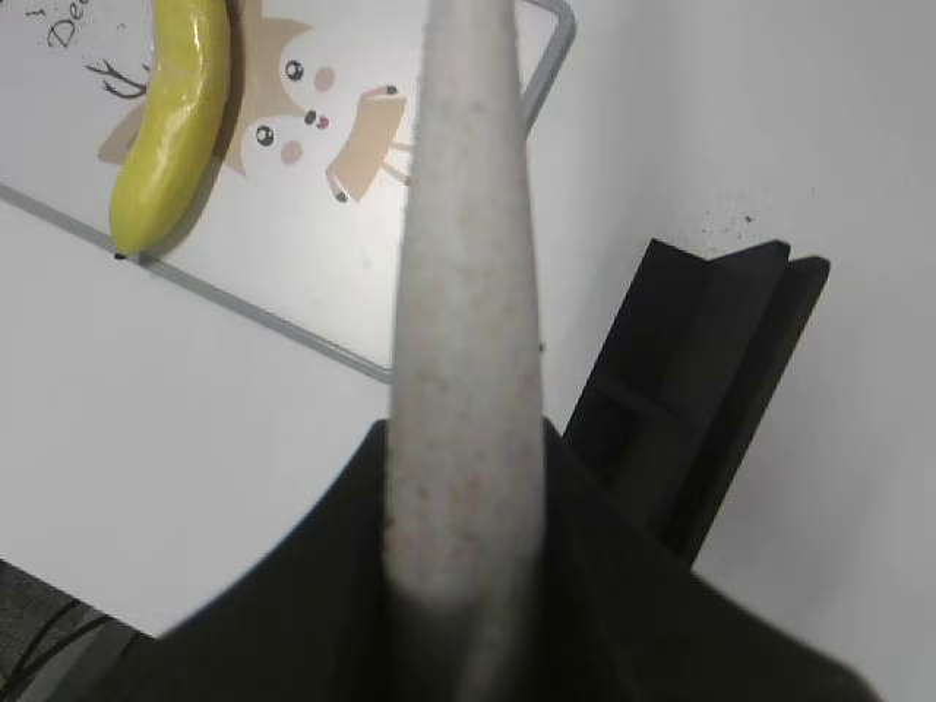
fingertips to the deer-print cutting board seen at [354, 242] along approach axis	10.7in
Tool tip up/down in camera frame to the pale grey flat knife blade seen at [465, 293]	up
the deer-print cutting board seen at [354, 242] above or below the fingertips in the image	above
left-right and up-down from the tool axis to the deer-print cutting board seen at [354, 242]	left: 2.1in, down: 1.8in
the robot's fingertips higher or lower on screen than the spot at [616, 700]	higher
